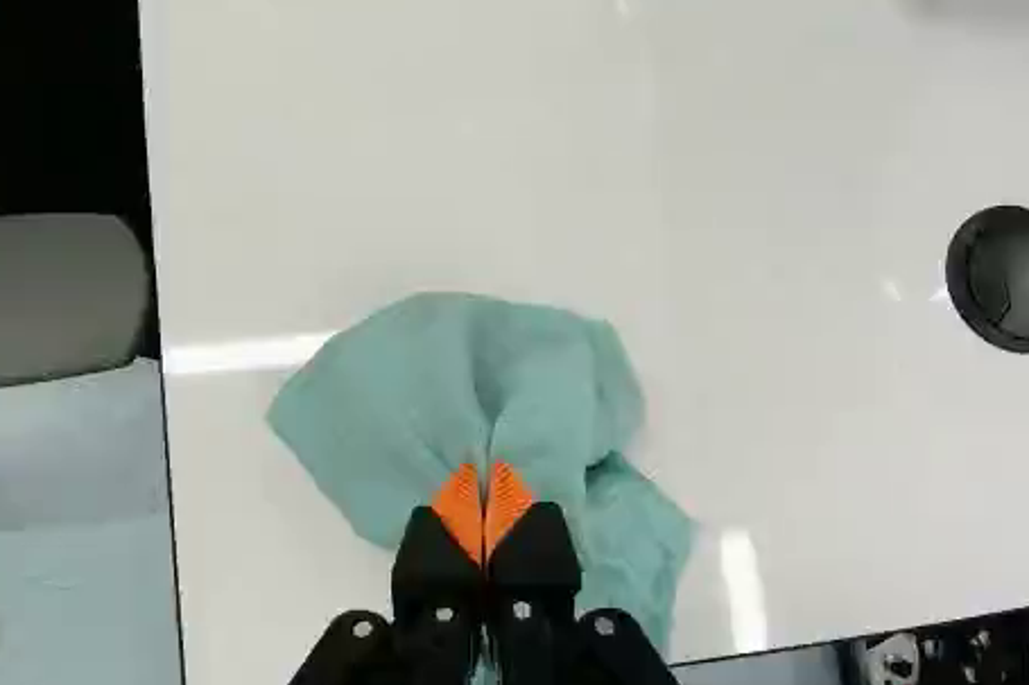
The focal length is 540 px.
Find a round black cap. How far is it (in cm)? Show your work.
Location: (1016, 279)
Endpoints: (1016, 206), (1016, 351)
Apparent size = 351 − 206 = 145 px
True size ≈ 8.8 cm
Depth = focal length × true size ÷ apparent size = 540 × 8.8 ÷ 145 = 32.8 cm
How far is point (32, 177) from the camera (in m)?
0.53
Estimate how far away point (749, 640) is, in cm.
29.5
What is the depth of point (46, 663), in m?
1.04
